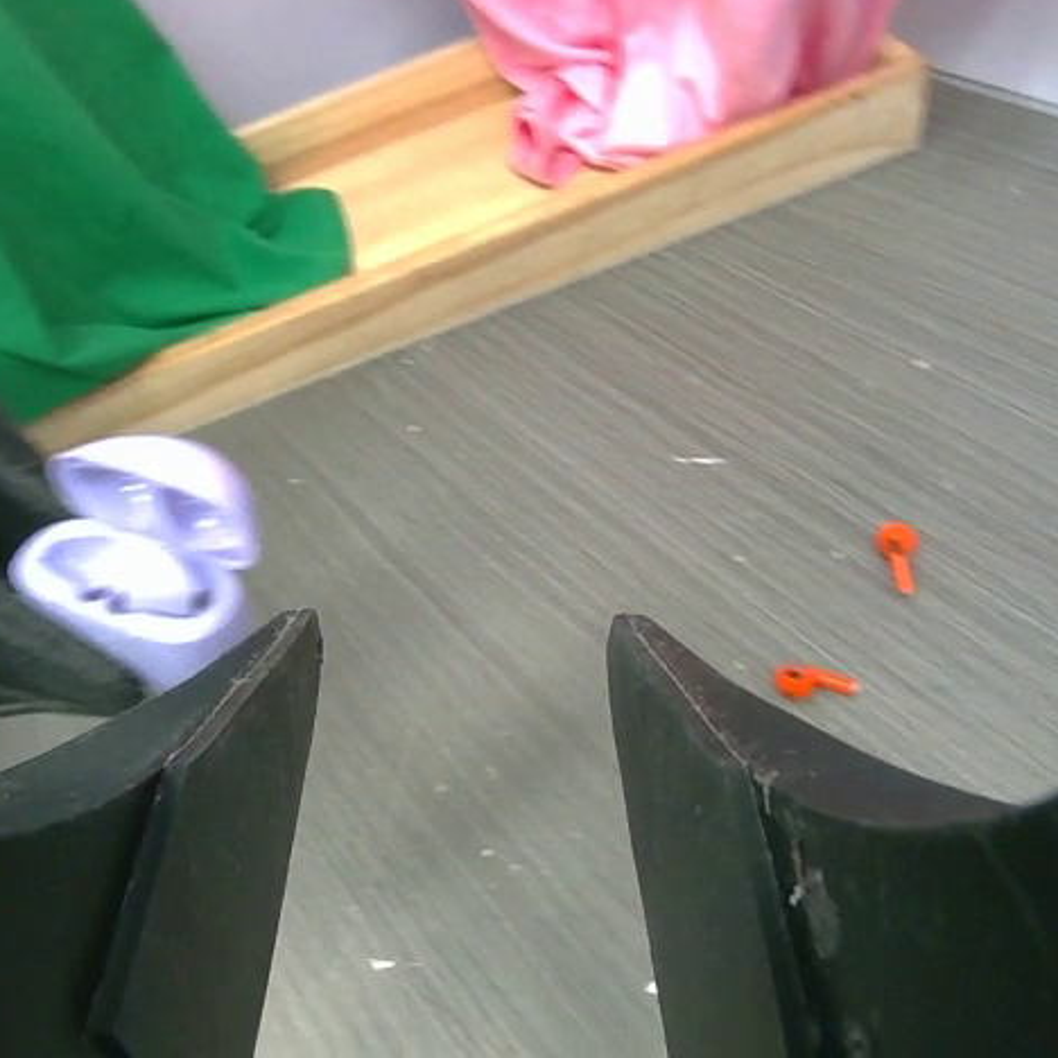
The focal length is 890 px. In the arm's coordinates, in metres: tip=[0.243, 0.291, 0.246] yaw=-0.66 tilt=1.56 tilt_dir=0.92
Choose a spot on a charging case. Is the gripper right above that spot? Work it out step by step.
Charging case: pixel (166, 491)
Spot straight below the gripper: (608, 964)
Offset right in the image: about -0.057 m
Offset up in the image: about 0.034 m
Image right, in the arm's axes = (cos(yaw), sin(yaw)) = (cos(-0.66), sin(-0.66)) = (0.790, -0.613)
Image up, in the arm's axes = (-sin(yaw), cos(yaw)) = (0.613, 0.790)
Move = offset right * image right + offset up * image up = -0.057 * (0.790, -0.613) + 0.034 * (0.613, 0.790) = (-0.024, 0.062) m
New position = tip + move = (0.243, 0.291) + (-0.024, 0.062) = (0.219, 0.353) m
Length of the move = sqrt((-0.024)^2 + 0.062^2) = 0.066 m
Lined up (within 0.02 m)? 0.066 >= 0.02, so no
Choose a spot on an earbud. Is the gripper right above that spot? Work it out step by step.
Earbud: pixel (132, 573)
Spot straight below the gripper: (608, 964)
Offset right in the image: about -0.068 m
Offset up in the image: about 0.023 m
Image right, in the arm's axes = (cos(yaw), sin(yaw)) = (cos(-0.66), sin(-0.66)) = (0.790, -0.613)
Image up, in the arm's axes = (-sin(yaw), cos(yaw)) = (0.613, 0.790)
Move = offset right * image right + offset up * image up = -0.068 * (0.790, -0.613) + 0.023 * (0.613, 0.790) = (-0.040, 0.060) m
New position = tip + move = (0.243, 0.291) + (-0.040, 0.060) = (0.203, 0.351) m
Length of the move = sqrt((-0.040)^2 + 0.060^2) = 0.072 m
Lined up (within 0.02 m)? 0.072 >= 0.02, so no
